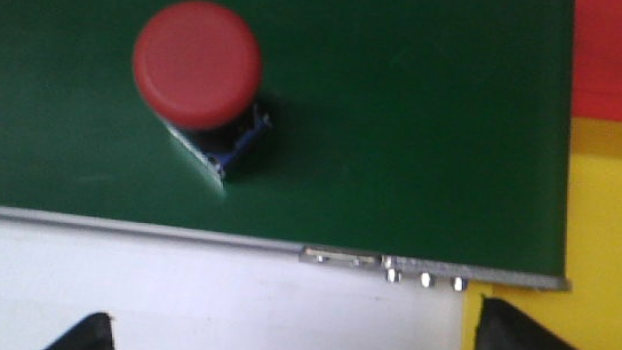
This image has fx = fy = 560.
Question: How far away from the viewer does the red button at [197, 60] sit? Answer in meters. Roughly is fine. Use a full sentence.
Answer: The distance from the camera to the red button at [197, 60] is 0.17 meters.

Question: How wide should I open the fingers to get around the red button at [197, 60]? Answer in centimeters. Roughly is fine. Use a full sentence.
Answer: The red button at [197, 60] is approximately 4 centimeters in width.

